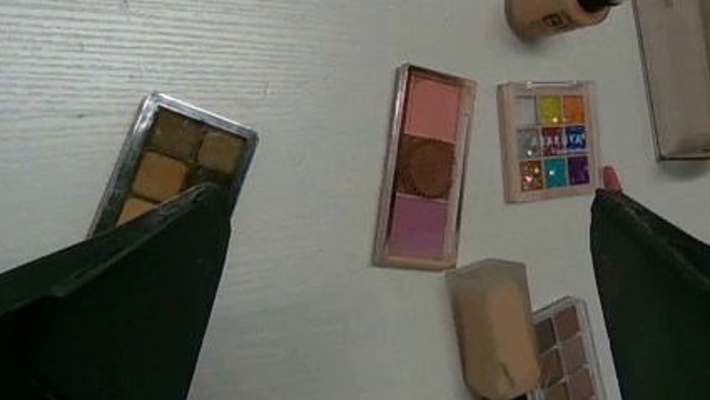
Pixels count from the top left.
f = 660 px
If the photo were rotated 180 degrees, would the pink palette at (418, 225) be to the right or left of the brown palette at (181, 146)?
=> left
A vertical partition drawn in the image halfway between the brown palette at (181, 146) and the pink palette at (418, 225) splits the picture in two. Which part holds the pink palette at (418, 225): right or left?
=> right
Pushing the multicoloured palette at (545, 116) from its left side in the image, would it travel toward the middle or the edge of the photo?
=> the edge
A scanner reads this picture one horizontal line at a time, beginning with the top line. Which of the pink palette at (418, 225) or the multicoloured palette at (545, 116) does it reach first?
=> the multicoloured palette
